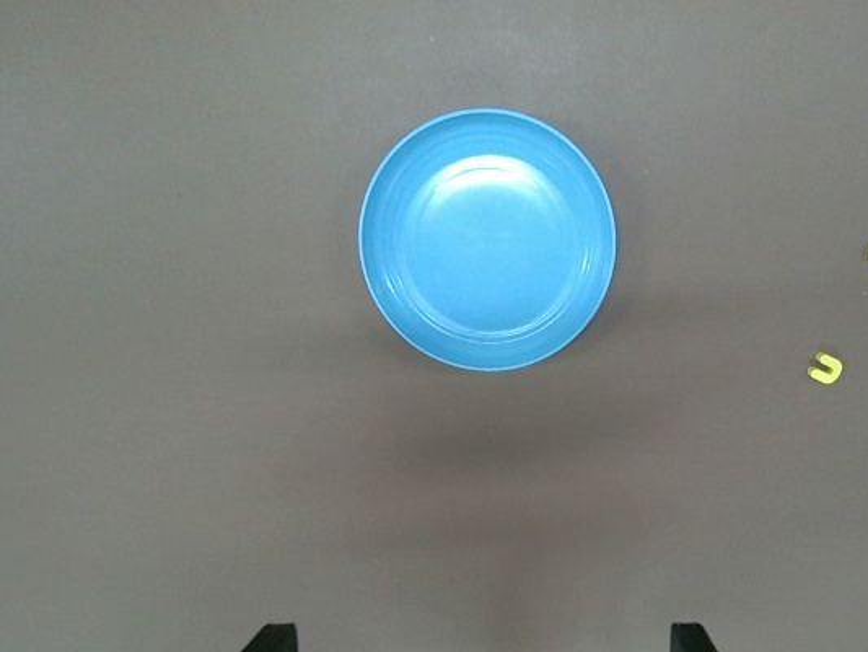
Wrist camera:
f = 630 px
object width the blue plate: 19.5 cm.
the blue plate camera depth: 49.8 cm.
